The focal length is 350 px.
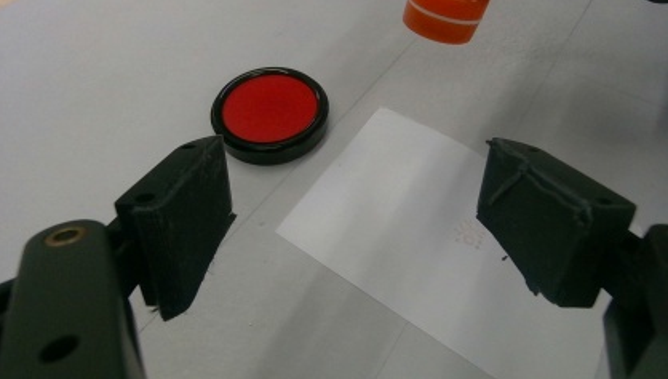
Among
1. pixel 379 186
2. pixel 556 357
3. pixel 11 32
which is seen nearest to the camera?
pixel 556 357

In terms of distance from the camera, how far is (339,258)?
16.7 centimetres

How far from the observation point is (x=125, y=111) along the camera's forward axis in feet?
0.719

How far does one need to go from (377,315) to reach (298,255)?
0.047m

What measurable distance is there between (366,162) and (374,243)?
0.050 m

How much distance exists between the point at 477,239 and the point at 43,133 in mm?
258

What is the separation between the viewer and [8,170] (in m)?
0.194

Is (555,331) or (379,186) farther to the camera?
(379,186)

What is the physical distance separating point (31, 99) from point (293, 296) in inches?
8.66

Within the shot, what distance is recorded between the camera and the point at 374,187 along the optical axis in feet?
0.620

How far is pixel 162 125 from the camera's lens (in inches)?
8.37

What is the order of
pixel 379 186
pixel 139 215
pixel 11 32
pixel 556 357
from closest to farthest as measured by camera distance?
pixel 139 215, pixel 556 357, pixel 379 186, pixel 11 32

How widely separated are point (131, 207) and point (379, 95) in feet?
0.610

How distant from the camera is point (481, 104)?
222 mm

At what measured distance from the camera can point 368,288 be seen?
0.523 feet

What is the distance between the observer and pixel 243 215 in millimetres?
180

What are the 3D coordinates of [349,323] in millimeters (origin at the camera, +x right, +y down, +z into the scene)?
(7, 59, 151)

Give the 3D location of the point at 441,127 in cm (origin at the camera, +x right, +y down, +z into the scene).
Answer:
(6.6, -3.8, 21.2)

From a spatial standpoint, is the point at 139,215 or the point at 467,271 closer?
the point at 139,215

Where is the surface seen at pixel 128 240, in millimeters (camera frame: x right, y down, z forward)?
(-41, 10, 69)

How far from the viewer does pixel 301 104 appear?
0.205 metres

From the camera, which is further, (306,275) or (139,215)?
(306,275)

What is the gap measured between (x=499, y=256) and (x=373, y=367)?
8.0 centimetres
